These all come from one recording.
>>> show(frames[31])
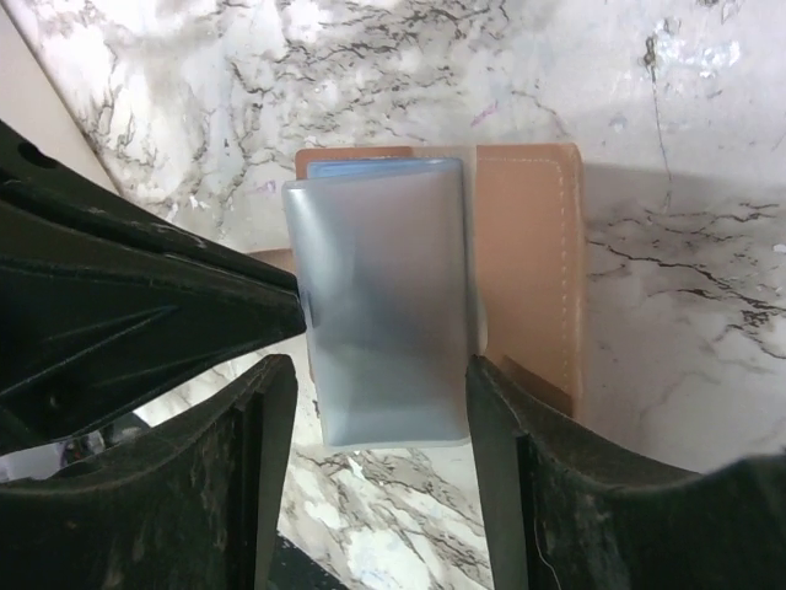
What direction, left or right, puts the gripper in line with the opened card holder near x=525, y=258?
right
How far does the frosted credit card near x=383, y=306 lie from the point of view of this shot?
approximately 6.6 inches
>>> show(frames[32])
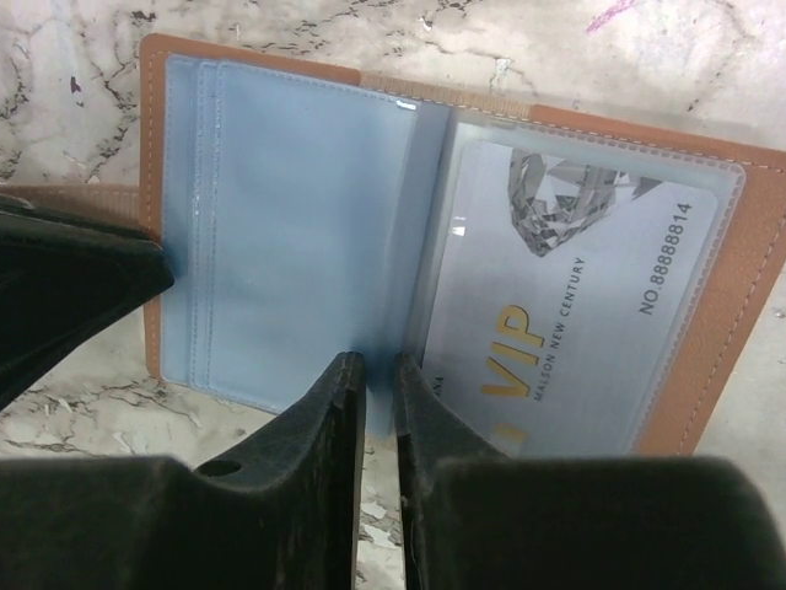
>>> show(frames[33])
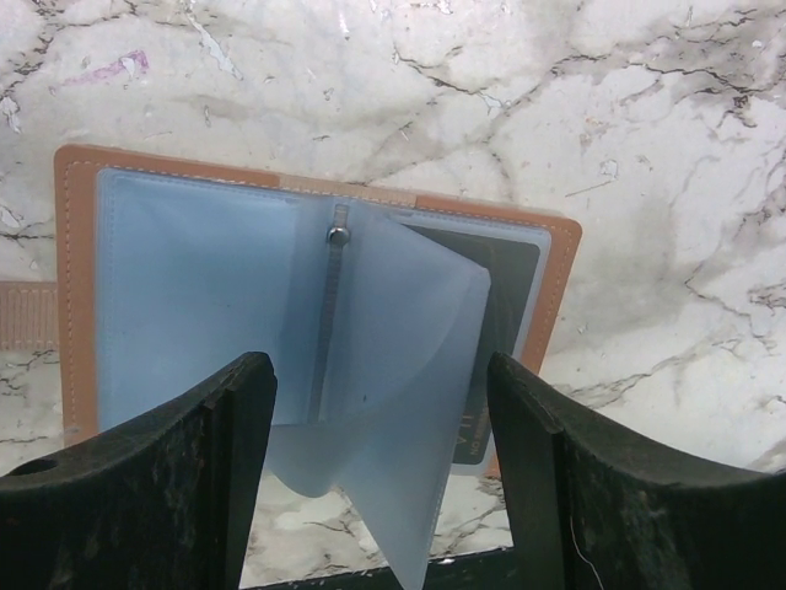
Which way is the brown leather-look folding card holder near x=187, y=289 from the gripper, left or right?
left
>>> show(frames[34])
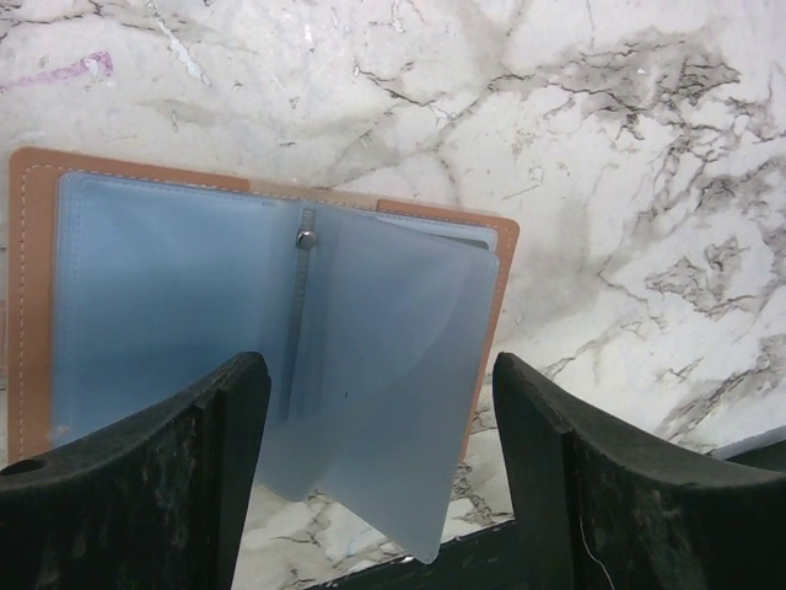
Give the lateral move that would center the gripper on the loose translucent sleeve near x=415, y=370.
right 0.4 inches
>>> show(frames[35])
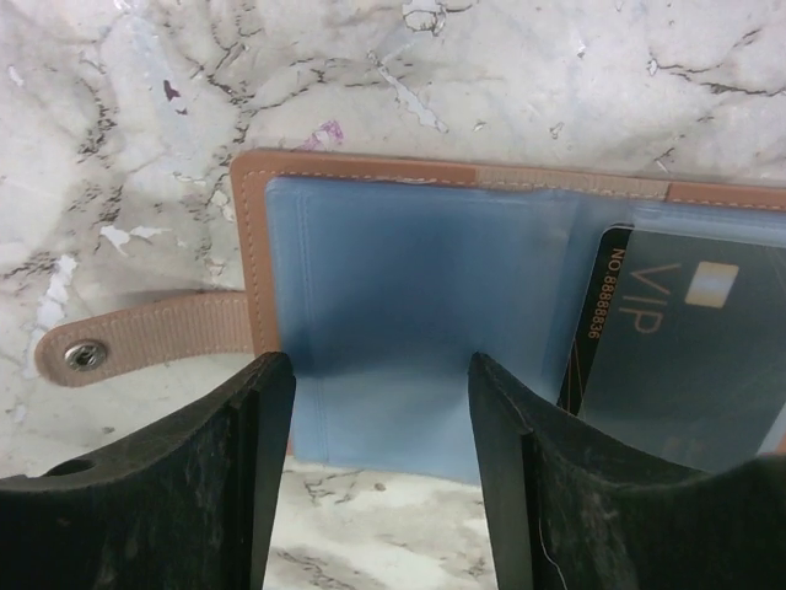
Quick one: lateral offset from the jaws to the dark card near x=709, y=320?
right 3.2 inches
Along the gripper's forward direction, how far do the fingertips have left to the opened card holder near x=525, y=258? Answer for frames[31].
approximately 0.4 inches
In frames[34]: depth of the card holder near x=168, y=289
approximately 5.9 inches
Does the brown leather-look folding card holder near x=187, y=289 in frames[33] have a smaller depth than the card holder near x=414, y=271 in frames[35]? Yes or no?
no
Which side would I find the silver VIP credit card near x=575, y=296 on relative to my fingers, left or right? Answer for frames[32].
right
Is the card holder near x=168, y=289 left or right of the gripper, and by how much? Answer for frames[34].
left 2.4 inches
